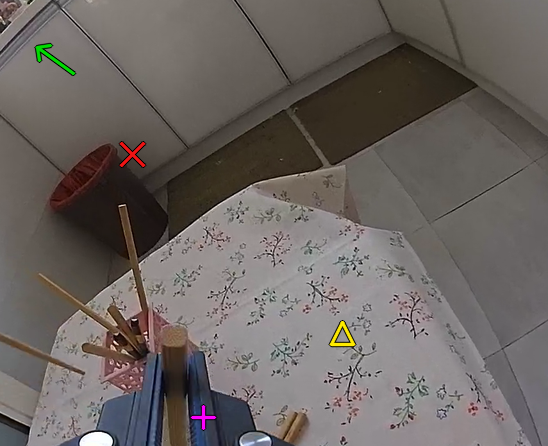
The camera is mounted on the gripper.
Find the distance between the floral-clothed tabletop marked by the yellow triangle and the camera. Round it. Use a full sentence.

The floral-clothed tabletop marked by the yellow triangle is at a depth of 0.40 m.

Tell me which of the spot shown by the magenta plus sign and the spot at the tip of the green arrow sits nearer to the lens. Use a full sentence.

Comparing how far the spot shown by the magenta plus sign and the spot at the tip of the green arrow are from the camera, the nearer is the spot shown by the magenta plus sign.

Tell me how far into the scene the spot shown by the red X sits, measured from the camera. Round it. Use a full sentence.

From the viewpoint of this photo, the spot shown by the red X is 1.26 m away.

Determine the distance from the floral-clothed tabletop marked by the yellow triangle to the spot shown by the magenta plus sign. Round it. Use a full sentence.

Going straight from the floral-clothed tabletop marked by the yellow triangle to the spot shown by the magenta plus sign covers 0.34 m.

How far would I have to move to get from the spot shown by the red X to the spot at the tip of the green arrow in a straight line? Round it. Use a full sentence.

The vector from the spot shown by the red X to the spot at the tip of the green arrow has a length of 0.49 m.

